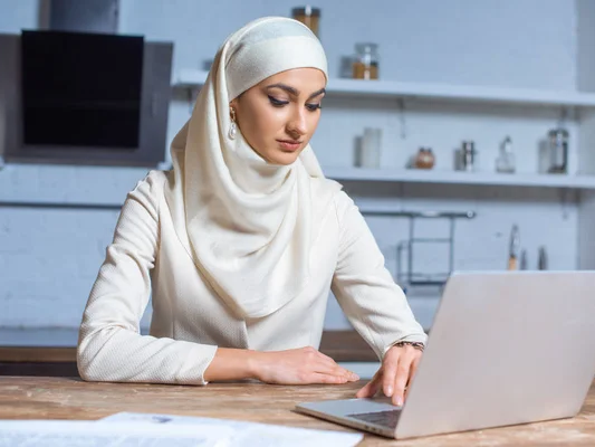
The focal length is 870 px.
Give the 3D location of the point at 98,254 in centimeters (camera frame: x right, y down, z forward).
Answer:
(-77, 12, 335)

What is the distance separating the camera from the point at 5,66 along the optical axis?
321cm

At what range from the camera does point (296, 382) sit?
1349 millimetres

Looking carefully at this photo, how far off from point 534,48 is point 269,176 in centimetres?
240

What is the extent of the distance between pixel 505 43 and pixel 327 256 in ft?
7.47

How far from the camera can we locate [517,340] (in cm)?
100

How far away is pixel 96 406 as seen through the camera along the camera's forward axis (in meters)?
1.13

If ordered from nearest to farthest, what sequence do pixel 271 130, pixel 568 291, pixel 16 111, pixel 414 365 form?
pixel 568 291
pixel 414 365
pixel 271 130
pixel 16 111

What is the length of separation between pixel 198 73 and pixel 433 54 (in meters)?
1.03

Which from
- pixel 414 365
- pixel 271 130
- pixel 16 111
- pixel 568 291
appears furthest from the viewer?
pixel 16 111

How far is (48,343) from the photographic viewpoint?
114 inches

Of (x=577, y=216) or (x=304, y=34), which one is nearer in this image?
(x=304, y=34)

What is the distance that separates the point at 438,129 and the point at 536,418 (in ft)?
8.54

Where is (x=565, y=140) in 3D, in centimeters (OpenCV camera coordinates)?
(111, -34, 358)

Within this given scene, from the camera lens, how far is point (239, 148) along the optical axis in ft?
5.26

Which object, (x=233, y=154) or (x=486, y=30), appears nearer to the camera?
(x=233, y=154)

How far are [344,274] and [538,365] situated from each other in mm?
719

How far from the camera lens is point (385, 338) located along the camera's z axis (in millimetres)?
1641

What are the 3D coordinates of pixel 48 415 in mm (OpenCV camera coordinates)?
(-305, 235, 1067)

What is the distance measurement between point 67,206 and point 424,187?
4.73 ft

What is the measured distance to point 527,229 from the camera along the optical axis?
146 inches

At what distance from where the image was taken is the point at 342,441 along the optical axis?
3.08 feet

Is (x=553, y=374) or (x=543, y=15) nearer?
(x=553, y=374)
